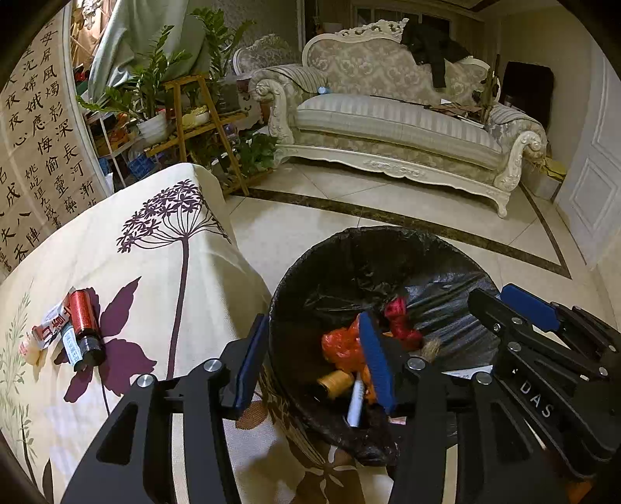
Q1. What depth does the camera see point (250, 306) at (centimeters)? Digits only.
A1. 19.6

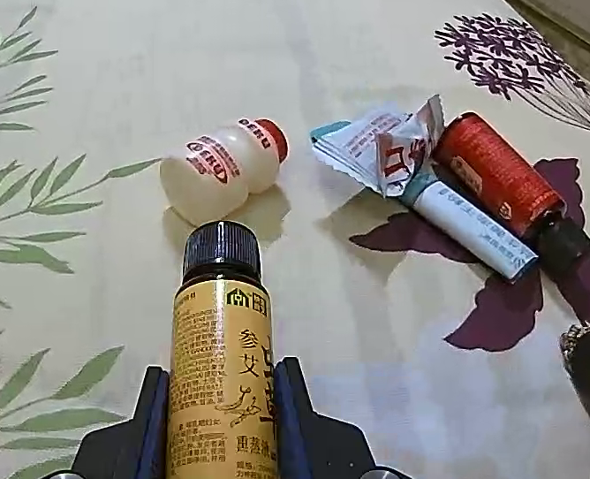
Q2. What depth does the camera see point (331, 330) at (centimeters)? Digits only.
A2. 15.3

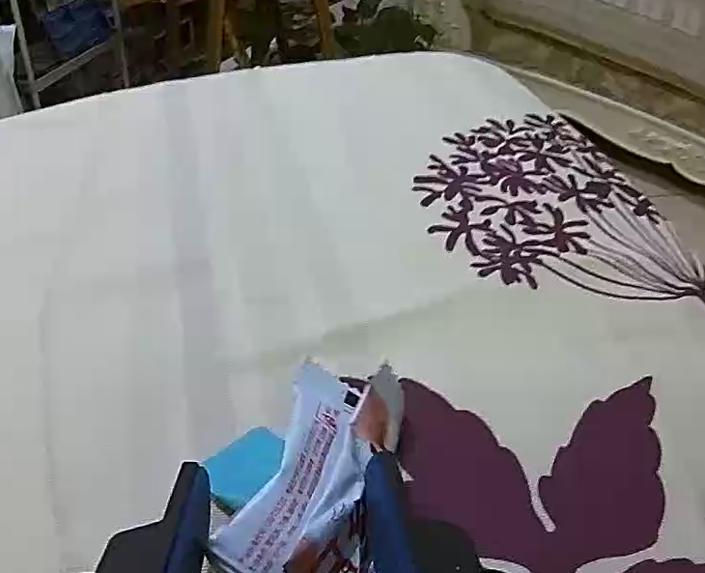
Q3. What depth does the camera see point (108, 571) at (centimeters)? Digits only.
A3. 7.8

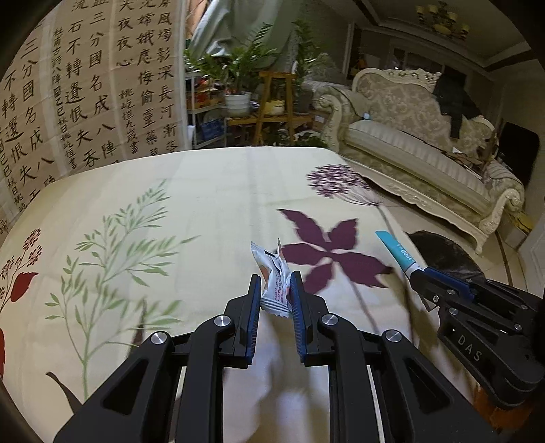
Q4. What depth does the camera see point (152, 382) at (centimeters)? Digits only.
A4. 4.1

